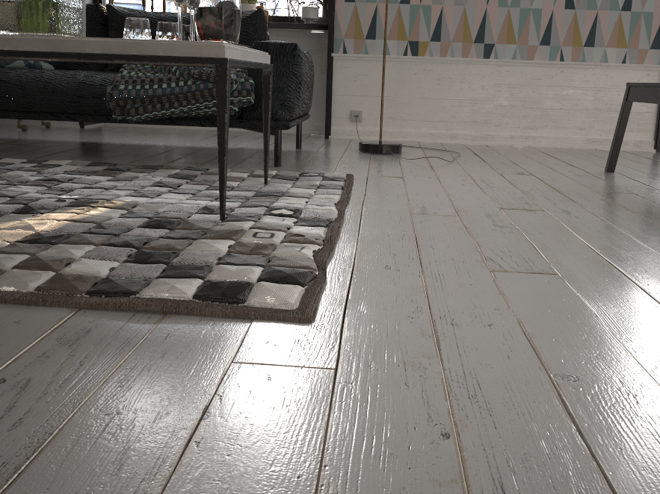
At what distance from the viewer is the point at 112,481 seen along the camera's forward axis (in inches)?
28.2

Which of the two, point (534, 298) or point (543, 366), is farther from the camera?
point (534, 298)

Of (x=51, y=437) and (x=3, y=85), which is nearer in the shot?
(x=51, y=437)

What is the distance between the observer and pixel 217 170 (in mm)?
2816

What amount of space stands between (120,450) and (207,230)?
3.26 feet

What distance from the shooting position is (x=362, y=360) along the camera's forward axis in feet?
3.35

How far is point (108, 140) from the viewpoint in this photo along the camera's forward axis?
402 centimetres

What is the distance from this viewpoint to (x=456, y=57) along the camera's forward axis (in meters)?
4.46

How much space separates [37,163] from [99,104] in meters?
0.41

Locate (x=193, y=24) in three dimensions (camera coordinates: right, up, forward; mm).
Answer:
(-446, 727, 2120)

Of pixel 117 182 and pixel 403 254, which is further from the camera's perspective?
pixel 117 182

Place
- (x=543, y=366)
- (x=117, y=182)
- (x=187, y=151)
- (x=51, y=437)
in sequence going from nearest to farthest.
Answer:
1. (x=51, y=437)
2. (x=543, y=366)
3. (x=117, y=182)
4. (x=187, y=151)

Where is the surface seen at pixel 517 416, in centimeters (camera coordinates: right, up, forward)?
(24, -22, 87)

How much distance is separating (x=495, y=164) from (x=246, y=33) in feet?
4.99

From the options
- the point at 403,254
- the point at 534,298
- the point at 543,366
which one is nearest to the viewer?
the point at 543,366

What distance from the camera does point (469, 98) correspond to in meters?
4.55

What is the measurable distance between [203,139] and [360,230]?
2.69 metres

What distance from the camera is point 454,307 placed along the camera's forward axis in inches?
50.0

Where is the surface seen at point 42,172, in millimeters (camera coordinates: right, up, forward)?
(-1126, 293, 2614)

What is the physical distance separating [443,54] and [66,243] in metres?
3.52

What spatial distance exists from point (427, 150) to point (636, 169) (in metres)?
1.21

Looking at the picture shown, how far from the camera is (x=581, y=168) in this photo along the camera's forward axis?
345cm

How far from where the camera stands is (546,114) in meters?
4.54
